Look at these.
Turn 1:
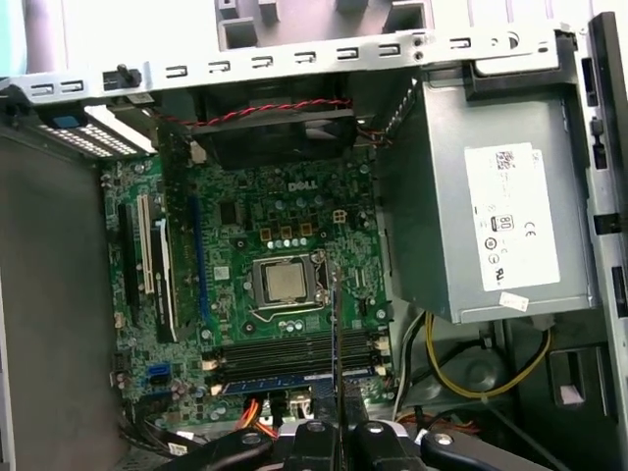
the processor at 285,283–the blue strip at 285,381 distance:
8.3cm
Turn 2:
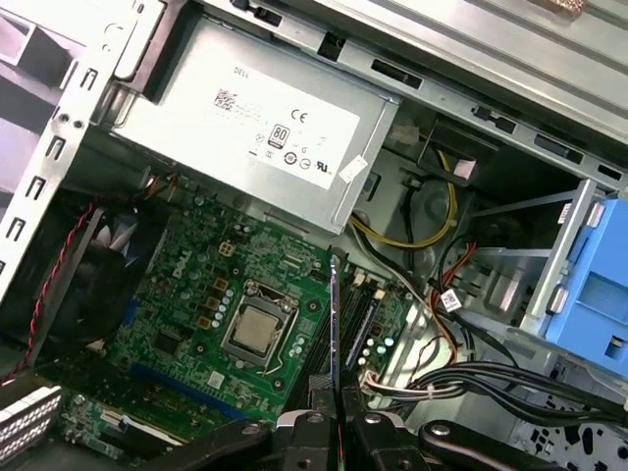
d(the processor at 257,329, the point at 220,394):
6.8cm
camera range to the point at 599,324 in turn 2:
19.2cm
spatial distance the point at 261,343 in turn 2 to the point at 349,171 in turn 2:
19.4cm
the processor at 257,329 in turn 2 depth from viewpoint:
33.7cm
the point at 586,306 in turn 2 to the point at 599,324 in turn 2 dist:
1.2cm
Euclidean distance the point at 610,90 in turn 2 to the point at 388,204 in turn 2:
18.7cm
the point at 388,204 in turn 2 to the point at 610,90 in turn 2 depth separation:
16.2cm
